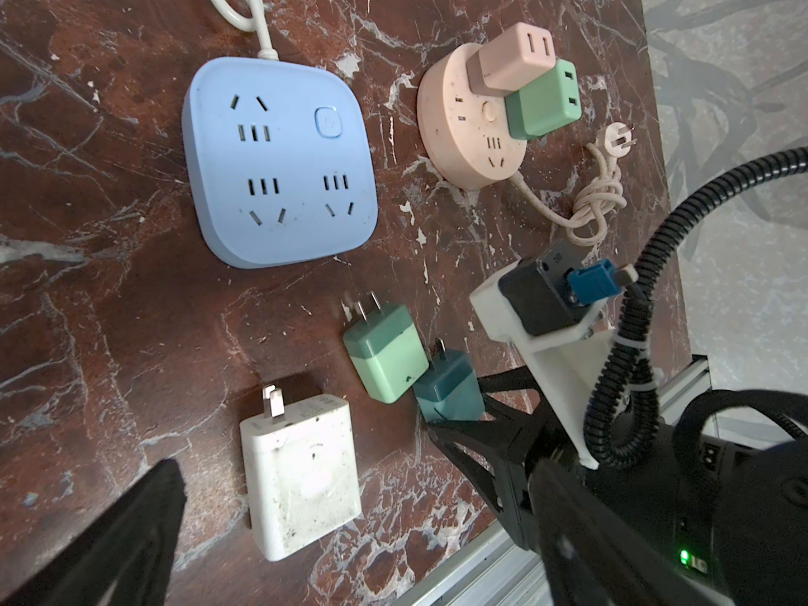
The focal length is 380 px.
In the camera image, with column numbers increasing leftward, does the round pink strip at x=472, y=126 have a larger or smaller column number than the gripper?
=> smaller
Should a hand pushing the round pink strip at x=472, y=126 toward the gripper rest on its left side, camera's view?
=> no
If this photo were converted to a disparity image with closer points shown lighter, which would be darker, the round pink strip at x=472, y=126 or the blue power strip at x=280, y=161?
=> the round pink strip
